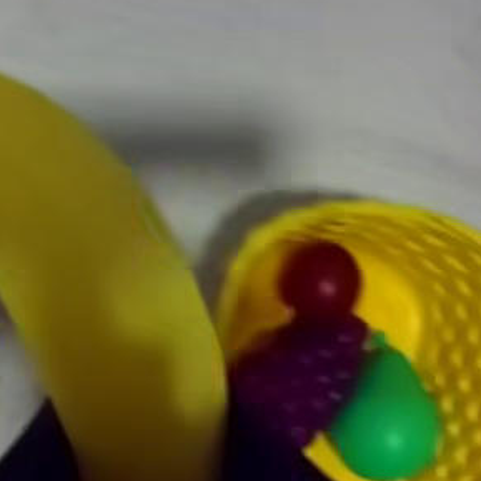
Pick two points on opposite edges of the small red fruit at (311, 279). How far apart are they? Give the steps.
Actual size ≈ 4.6 cm
Endpoints: (278, 279), (360, 279)
Apparent size = 360 − 278 = 82 px
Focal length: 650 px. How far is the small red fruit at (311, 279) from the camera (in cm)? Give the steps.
Depth = focal length × actual size ÷ apparent size = 650 × 4.6 ÷ 82 = 36.5 cm
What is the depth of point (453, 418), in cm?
36.0
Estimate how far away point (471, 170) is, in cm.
40.8
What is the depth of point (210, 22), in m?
0.394
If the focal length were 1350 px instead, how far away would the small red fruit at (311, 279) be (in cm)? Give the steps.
Depth = focal length × actual size ÷ apparent size = 1350 × 4.6 ÷ 82 = 75.7 cm
